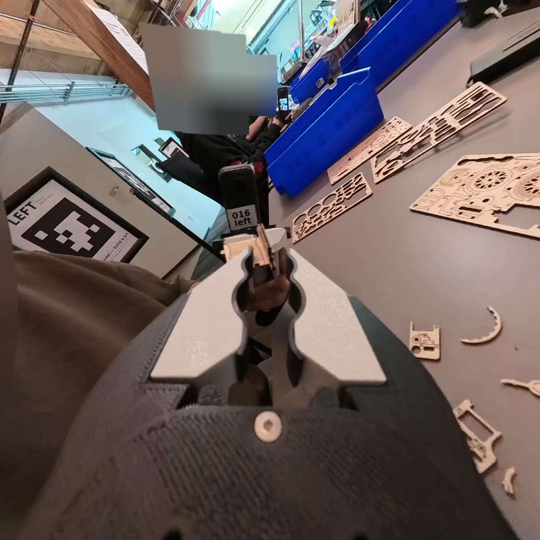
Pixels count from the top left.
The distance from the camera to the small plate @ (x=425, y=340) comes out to 19.2 centimeters.
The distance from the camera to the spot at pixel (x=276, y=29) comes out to 460.0 centimeters.
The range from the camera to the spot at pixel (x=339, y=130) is 50.9 centimeters.
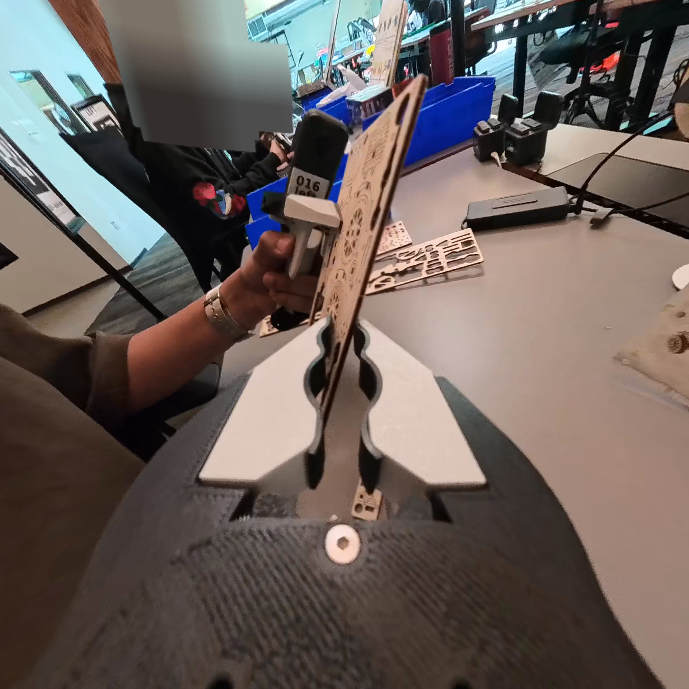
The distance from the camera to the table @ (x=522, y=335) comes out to 29.9 centimeters.
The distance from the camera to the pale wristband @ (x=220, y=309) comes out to 32.4 centimeters.
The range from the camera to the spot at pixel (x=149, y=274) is 326.9 centimeters.
